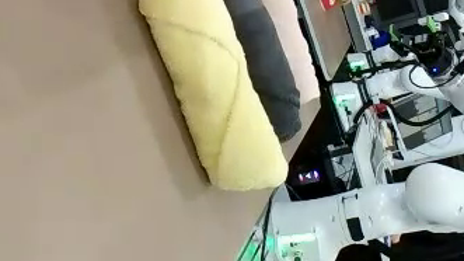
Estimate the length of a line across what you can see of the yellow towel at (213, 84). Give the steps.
True size: about 7.4 cm
Edge pixels: (177, 99), (248, 71)
Size in pixels = sqrt((248 - 177)^2 + (99 - 71)^2) = 76 px
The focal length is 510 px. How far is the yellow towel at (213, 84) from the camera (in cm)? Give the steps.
Depth = focal length * true size / size in pixels = 510 * 7.4 / 76 = 49.7 cm
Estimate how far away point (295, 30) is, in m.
0.780
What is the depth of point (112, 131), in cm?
38.0
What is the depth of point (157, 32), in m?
0.454
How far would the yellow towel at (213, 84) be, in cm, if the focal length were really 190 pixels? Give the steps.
Depth = focal length * true size / size in pixels = 190 * 7.4 / 76 = 18.5 cm
